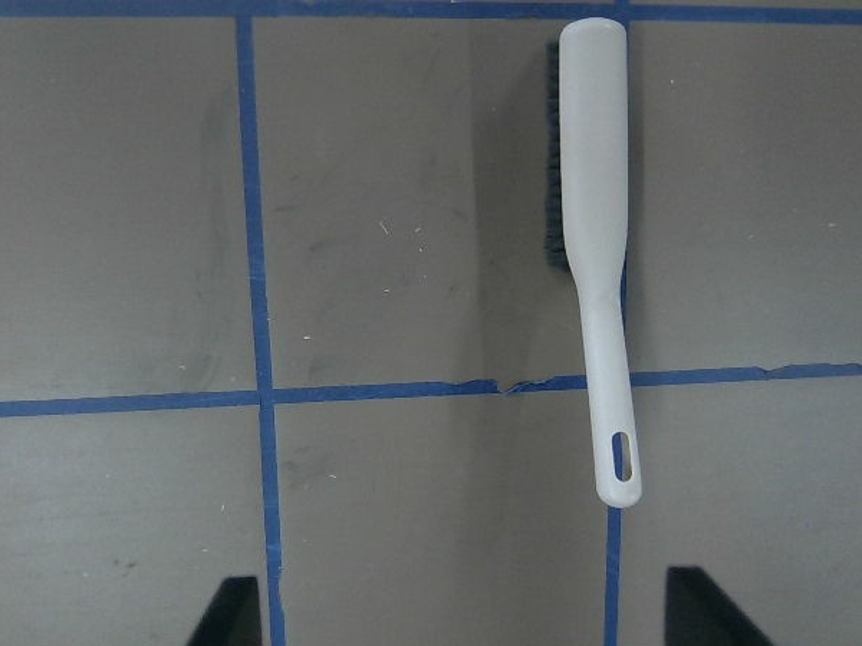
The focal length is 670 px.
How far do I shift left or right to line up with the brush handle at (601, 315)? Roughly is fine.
right by 10 centimeters
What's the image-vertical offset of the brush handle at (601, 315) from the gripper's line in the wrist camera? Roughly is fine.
up by 5 centimeters
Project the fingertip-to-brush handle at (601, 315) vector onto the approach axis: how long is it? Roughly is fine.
approx. 23 centimeters
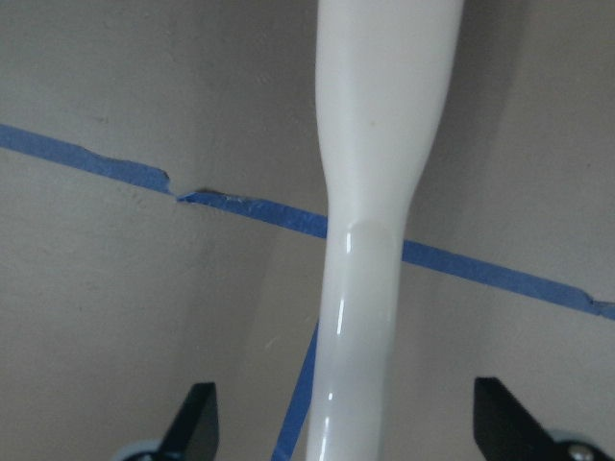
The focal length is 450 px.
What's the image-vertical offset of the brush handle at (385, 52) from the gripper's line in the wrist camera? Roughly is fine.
up by 11 centimeters
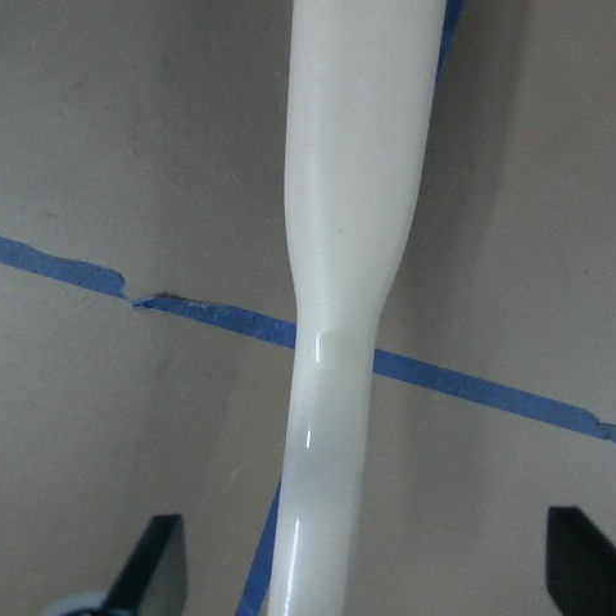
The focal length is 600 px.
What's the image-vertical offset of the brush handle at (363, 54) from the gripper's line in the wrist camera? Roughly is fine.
up by 12 centimeters
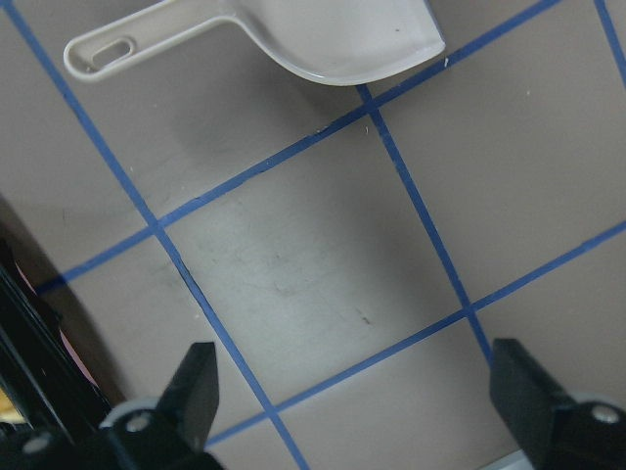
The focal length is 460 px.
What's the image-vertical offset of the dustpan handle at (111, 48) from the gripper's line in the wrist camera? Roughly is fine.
up by 15 centimeters
